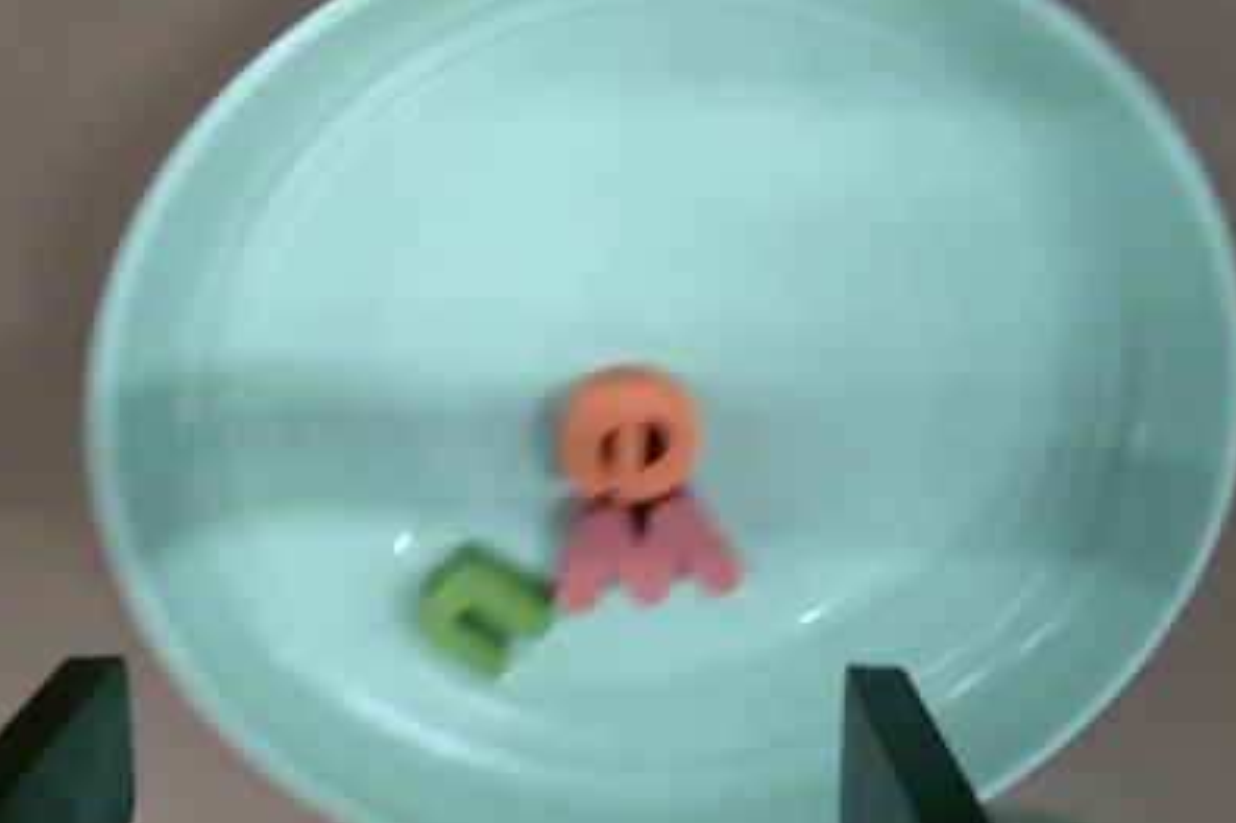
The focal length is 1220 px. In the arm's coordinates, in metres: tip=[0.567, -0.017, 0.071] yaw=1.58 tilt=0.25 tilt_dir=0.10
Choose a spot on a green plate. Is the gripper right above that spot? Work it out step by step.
Green plate: pixel (774, 151)
Where the gripper would land: (507, 431)
Offset right in the picture ≈ 0.049 m
Offset up in the picture ≈ 0.055 m
Picture right, in the arm's axes = (cos(yaw), sin(yaw)) = (cos(1.58), sin(1.58)) = (-0.009, 1.000)
Picture up, in the arm's axes = (-sin(yaw), cos(yaw)) = (-1.000, -0.009)
Move = offset right × picture right + offset up × picture up = 0.049 × (-0.009, 1.000) + 0.055 × (-1.000, -0.009) = (-0.055, 0.049) m
New position = tip + move = (0.567, -0.017) + (-0.055, 0.049) = (0.512, 0.032) m
Length of the move = √((-0.055)² + 0.049²) = 0.074 m
Lined up (within 0.02 m)? 0.074 ≥ 0.02, so no
